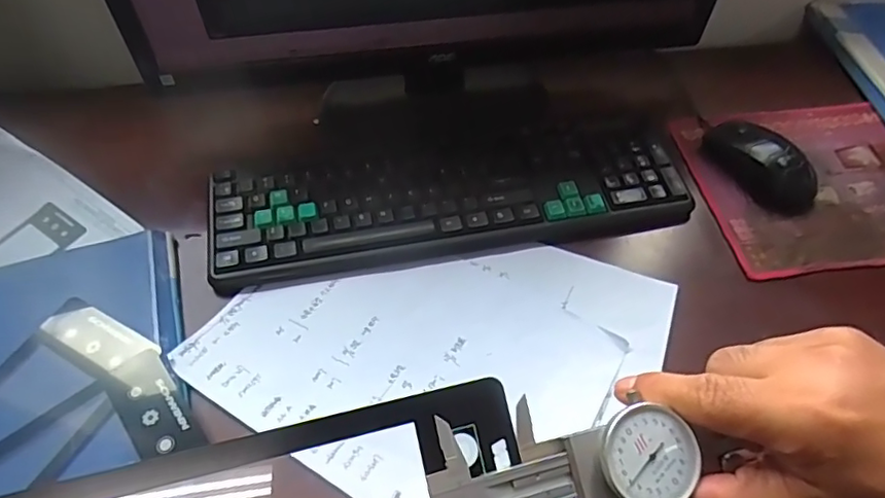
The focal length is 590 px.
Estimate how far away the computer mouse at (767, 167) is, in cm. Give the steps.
Edge pixels: (719, 123), (811, 207)
Physical size ≈ 12.0 cm
Size in the image = √((811 - 719)² + (207 - 123)²) = 125 px
Distance = focal length × physical size / size in the image = 590 × 12.0 / 125 = 56.6 cm
